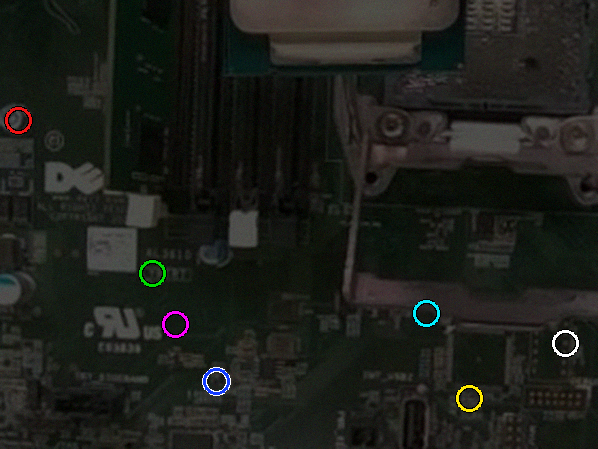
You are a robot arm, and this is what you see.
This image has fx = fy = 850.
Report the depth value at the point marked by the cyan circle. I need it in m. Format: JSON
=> {"estimate_m": 0.216}
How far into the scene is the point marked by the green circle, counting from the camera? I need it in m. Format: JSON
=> {"estimate_m": 0.225}
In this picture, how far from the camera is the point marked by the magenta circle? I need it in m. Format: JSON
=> {"estimate_m": 0.224}
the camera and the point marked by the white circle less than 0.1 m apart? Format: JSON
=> {"estimate": false}
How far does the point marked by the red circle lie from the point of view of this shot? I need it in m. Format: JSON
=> {"estimate_m": 0.227}
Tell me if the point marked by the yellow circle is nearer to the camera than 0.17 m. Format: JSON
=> {"estimate": false}
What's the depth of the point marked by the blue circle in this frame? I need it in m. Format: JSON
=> {"estimate_m": 0.222}
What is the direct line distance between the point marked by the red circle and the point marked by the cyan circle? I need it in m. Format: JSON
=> {"estimate_m": 0.116}
